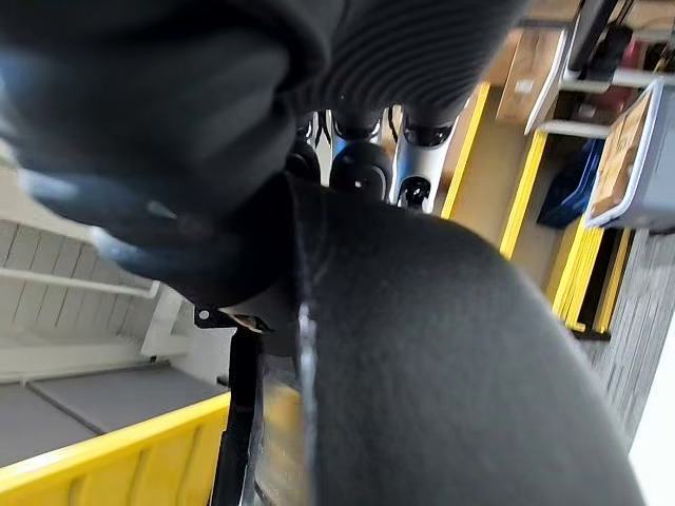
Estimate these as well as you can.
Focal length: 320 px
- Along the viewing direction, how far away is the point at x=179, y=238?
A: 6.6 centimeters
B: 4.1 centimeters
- A
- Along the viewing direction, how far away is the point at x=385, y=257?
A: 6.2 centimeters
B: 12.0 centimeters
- A
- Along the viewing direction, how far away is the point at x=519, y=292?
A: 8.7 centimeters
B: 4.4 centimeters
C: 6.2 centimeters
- C
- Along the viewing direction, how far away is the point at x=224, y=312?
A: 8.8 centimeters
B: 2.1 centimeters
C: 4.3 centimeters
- A
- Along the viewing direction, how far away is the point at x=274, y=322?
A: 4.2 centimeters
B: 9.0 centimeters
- B
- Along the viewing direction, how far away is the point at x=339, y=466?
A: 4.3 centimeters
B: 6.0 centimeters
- A
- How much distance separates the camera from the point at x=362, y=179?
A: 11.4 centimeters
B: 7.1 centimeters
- A
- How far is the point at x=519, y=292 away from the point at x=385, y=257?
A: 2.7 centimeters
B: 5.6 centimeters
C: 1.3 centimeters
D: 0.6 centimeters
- A
